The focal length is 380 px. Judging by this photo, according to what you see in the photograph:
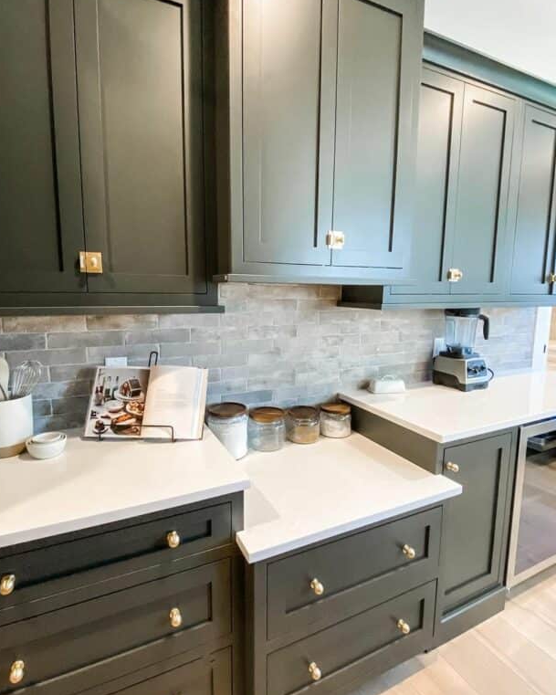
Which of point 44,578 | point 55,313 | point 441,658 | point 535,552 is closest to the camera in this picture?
point 44,578

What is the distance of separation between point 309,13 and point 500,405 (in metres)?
1.80

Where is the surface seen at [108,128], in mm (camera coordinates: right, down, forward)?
(-504, -650, 1104)

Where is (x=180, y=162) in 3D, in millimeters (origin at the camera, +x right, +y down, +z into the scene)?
(-315, -598, 1202)

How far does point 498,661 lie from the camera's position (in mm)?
1634

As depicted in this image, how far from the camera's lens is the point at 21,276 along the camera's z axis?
106 centimetres

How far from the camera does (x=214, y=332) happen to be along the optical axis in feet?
5.32

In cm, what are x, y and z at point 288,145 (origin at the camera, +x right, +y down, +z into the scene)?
(3, -66, 122)

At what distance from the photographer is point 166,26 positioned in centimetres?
113

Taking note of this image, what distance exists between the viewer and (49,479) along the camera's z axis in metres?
1.09

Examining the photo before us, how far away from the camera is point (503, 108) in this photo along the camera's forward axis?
1828 millimetres

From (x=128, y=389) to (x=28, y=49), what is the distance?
105 centimetres

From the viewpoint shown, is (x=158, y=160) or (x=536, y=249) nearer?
(x=158, y=160)

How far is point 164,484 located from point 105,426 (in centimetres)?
42

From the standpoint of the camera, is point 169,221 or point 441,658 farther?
point 441,658

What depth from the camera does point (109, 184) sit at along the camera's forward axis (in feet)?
3.70

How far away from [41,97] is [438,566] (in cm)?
206

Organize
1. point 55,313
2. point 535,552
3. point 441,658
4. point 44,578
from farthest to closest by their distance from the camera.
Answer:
1. point 535,552
2. point 441,658
3. point 55,313
4. point 44,578

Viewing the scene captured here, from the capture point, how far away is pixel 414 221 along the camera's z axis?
1.69 m

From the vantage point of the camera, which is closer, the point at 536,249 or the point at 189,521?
the point at 189,521

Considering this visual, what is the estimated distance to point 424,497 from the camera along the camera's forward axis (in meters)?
1.36

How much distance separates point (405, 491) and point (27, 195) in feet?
5.04

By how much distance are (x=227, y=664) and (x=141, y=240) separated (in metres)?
1.35
